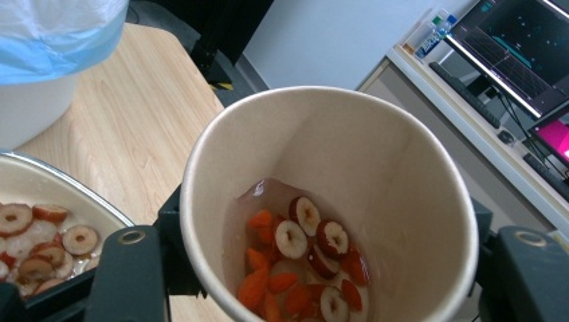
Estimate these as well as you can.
**Length of the straight line joining the cup at 376,167 and the spot at pixel 30,63 (centimetres)?**
22.2 centimeters.

**Length of the straight line joining the spot at pixel 254,106 and the spot at pixel 63,260 (centimetres)?**
15.1 centimeters.

**Length of the straight line joining the spot at pixel 384,87 and the spot at pixel 167,118 (centimetres)?**
116.6 centimeters.

**Length of the straight line joining the spot at pixel 299,47 and the spot at pixel 422,189 (centimetres)?**
161.5 centimeters.

**Give the depth of the spot at pixel 63,260 relative to the camera. (Unit: centimetres)**
16.1 centimeters.

**What's the range from the camera to the cup at 376,167 (centimetres)?**
10.8 centimeters.

